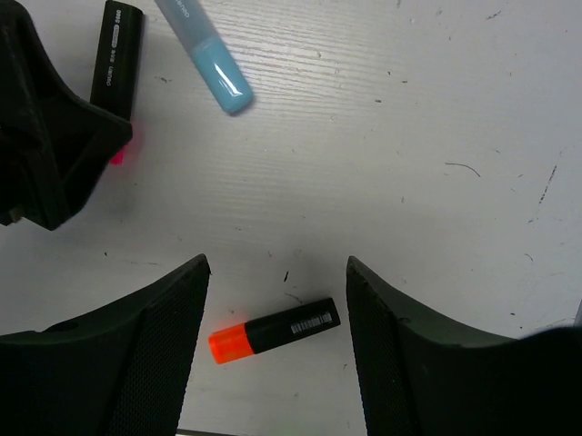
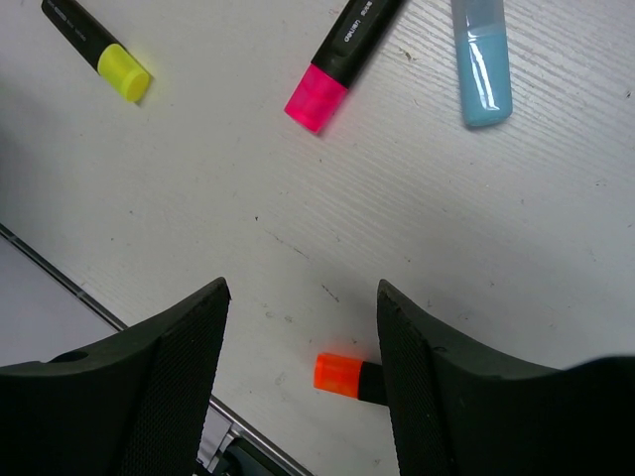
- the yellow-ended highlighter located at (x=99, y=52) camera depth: 10.7 inches
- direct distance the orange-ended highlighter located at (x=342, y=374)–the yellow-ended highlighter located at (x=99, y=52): 11.1 inches
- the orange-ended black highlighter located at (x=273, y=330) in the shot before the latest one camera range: 10.9 inches
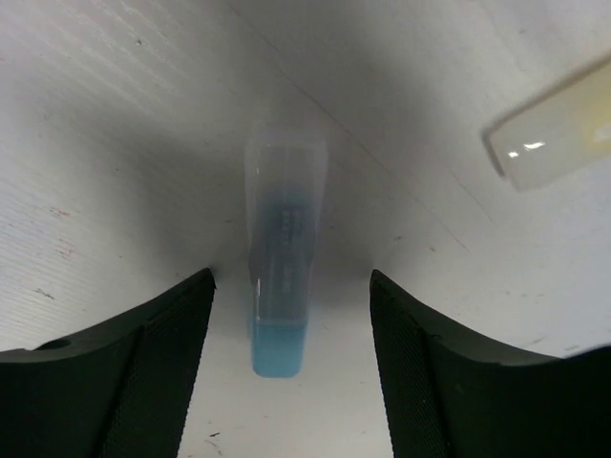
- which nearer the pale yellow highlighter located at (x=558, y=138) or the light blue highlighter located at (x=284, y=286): the pale yellow highlighter
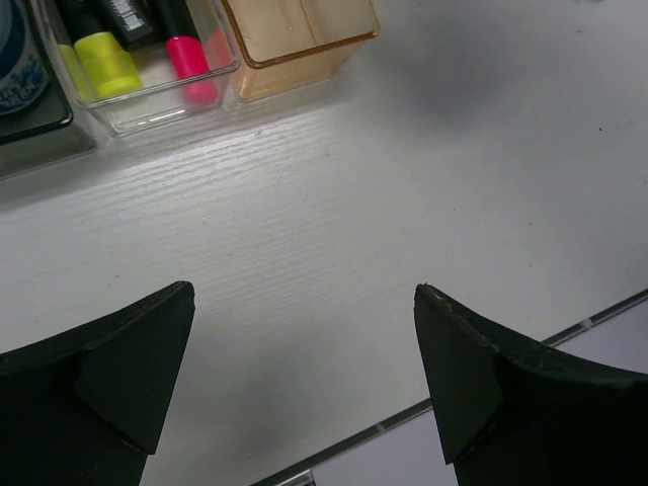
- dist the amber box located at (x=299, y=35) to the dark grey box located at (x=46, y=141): 6.8 inches
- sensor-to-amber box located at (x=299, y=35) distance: 10.8 inches
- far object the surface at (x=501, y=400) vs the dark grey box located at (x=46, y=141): the dark grey box located at (x=46, y=141)
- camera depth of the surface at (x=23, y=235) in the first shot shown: 10.8 inches
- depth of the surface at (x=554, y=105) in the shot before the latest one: 3.9 inches
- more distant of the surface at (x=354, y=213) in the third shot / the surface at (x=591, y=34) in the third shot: the surface at (x=354, y=213) in the third shot
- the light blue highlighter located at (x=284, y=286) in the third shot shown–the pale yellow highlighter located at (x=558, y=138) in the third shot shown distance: 3.8 inches
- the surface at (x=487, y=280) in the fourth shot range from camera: 12.7 inches
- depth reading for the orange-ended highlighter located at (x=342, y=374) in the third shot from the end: 10.3 inches
